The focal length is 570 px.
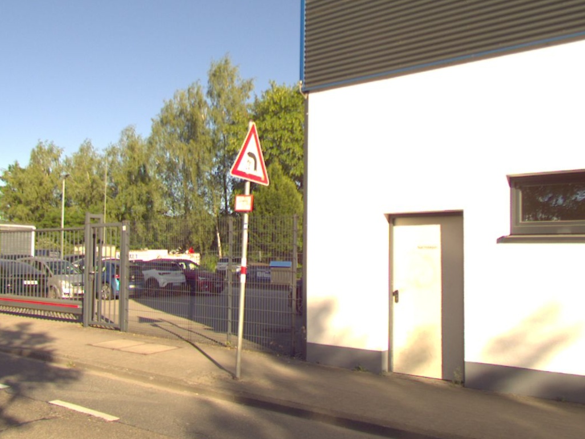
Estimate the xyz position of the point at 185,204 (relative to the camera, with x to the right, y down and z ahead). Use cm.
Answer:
(-1086, -145, 5628)

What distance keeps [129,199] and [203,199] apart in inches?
352

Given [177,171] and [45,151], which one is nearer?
[177,171]

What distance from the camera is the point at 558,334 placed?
6.58 metres

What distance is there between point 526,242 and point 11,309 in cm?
1127

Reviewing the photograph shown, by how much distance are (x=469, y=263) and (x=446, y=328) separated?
85cm

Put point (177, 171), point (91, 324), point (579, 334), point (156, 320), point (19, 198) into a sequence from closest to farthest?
point (579, 334) → point (91, 324) → point (156, 320) → point (177, 171) → point (19, 198)

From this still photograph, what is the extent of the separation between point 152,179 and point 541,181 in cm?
4889

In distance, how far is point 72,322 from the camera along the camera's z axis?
40.4ft

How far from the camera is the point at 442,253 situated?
7.55m

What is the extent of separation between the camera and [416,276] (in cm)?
770

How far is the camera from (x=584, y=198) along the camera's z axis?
9.64 metres

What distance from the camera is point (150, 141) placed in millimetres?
54308

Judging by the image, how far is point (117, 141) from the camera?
209 feet

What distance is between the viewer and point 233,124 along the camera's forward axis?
50688mm

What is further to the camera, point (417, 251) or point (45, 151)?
point (45, 151)

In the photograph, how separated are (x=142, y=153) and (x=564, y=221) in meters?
50.5

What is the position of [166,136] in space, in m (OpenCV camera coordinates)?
(-12.56, -8.03, 55.61)

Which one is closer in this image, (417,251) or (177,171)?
(417,251)

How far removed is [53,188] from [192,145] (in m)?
22.4

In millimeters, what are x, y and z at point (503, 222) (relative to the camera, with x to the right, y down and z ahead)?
(2412, 35, 6993)

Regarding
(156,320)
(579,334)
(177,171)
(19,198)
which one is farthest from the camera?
(19,198)

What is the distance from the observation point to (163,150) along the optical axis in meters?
57.2
